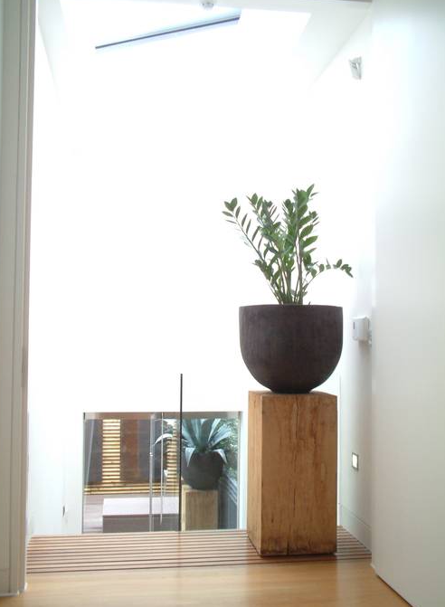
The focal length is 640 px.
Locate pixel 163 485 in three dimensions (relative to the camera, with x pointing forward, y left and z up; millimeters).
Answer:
(4401, 410, -1258)

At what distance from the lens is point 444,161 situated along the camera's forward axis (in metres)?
2.06

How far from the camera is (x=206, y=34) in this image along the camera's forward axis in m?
3.84

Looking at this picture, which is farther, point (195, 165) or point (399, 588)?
point (195, 165)

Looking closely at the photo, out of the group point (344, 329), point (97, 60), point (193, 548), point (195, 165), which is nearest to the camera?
point (193, 548)

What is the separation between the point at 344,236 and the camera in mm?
3423

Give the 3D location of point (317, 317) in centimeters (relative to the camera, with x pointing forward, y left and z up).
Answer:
(282, -42, -6)

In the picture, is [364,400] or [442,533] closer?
[442,533]

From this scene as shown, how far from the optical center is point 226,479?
4.28m

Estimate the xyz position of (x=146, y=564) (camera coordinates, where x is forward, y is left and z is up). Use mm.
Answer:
(2632, 313, -1082)

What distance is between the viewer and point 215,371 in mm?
5189

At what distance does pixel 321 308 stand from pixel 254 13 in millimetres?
1760

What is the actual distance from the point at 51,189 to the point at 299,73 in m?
1.66

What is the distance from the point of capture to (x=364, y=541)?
2.94 m

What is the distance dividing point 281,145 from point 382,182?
2653 mm

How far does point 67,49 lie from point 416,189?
2.33 meters

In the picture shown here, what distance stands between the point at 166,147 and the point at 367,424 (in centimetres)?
315

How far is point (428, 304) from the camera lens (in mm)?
2158

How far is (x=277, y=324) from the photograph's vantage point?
9.21 ft

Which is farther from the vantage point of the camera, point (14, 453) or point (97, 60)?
point (97, 60)

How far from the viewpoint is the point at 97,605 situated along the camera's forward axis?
223cm

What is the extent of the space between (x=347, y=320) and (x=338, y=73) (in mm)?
1382

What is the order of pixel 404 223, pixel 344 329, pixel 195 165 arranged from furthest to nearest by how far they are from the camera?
pixel 195 165 → pixel 344 329 → pixel 404 223
